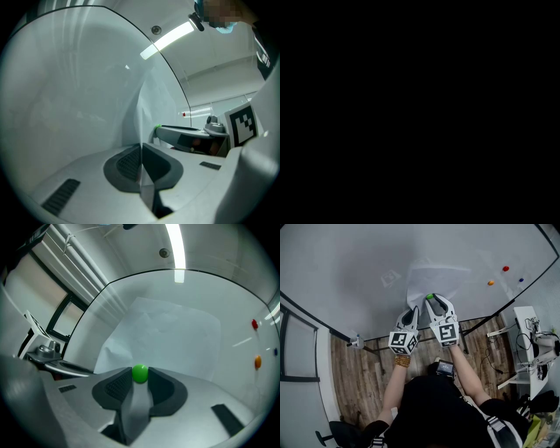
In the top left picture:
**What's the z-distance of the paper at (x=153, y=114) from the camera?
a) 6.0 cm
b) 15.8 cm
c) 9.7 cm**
b

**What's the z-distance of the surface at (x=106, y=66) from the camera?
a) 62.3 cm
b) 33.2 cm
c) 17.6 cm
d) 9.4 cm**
d

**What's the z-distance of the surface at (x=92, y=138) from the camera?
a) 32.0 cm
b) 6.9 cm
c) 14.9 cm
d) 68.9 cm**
b

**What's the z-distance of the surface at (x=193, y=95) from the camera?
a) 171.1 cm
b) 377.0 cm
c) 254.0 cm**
a

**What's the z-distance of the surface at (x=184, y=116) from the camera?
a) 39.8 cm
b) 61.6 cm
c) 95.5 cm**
a

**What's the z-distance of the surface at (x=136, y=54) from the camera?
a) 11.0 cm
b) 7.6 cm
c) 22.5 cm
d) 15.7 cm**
d

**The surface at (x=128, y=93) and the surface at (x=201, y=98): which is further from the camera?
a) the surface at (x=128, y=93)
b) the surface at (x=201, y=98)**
b

